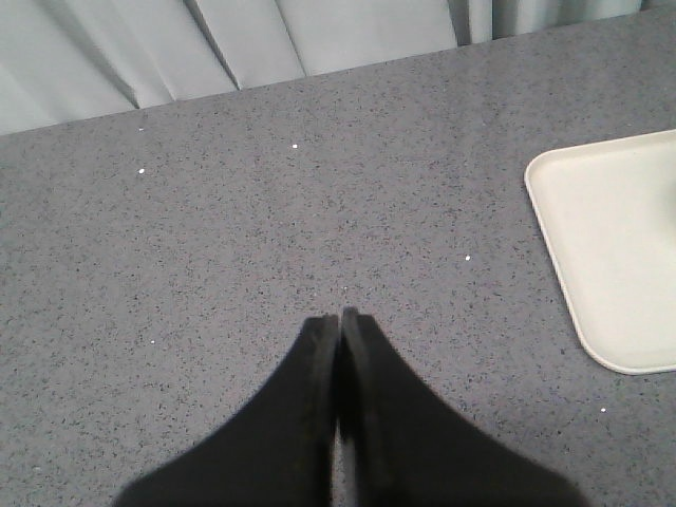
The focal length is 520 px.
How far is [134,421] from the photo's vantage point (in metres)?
0.44

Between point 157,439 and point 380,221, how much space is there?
0.891 ft

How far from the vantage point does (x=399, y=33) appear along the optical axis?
618 millimetres

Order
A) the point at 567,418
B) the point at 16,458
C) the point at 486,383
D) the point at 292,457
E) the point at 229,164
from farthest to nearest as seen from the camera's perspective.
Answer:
the point at 229,164, the point at 16,458, the point at 486,383, the point at 567,418, the point at 292,457

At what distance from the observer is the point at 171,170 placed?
60.7cm

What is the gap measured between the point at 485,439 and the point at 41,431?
490mm

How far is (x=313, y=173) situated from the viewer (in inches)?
22.03

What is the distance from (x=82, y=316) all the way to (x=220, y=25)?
0.34m

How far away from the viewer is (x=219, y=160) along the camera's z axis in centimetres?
60.1

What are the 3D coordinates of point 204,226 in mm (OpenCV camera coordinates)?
(-142, -4, 546)

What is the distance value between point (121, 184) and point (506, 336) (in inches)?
17.90

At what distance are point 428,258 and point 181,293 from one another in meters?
0.24

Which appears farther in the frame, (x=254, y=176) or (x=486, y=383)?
(x=254, y=176)

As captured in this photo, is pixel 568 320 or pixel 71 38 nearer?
pixel 568 320

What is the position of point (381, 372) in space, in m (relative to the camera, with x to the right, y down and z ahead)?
(0.008, 0.025, 0.091)

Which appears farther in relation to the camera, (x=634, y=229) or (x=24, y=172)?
(x=24, y=172)

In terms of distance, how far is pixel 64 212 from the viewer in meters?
0.60

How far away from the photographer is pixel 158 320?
1.606 ft

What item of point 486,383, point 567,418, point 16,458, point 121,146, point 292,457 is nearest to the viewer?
point 292,457

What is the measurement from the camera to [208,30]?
1.970 ft

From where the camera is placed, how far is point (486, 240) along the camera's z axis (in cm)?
46.8

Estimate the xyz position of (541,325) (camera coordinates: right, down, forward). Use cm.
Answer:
(16.1, 7.6, 41.3)

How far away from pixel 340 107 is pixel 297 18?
11.2cm
